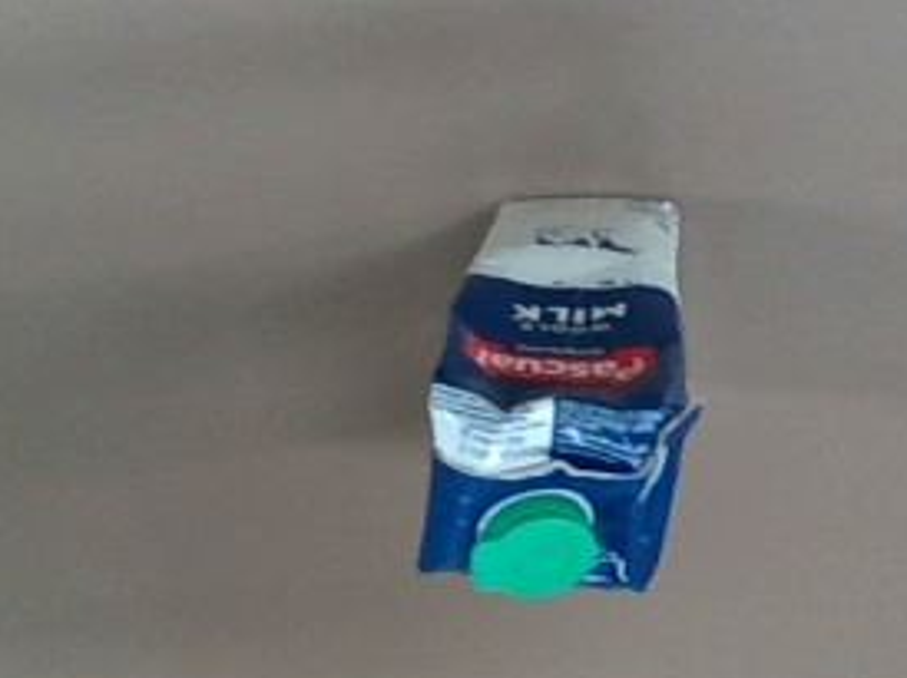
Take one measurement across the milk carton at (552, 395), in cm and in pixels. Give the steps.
Actual span ~ 7.3 cm
Edge pixels: (432, 388), (693, 405)
Span in pixels = sqrt((693 - 432)**2 + (405 - 388)**2) = 262 px
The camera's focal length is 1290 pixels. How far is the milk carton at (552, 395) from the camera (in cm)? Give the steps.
Depth = focal length * actual span / span in pixels = 1290 * 7.3 / 262 = 35.9 cm
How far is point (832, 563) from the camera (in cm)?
57.6
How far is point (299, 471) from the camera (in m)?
0.57
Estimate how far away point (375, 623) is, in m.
0.59
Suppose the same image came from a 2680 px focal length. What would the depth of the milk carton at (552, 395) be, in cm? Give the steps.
Depth = focal length * actual span / span in pixels = 2680 * 7.3 / 262 = 74.7 cm
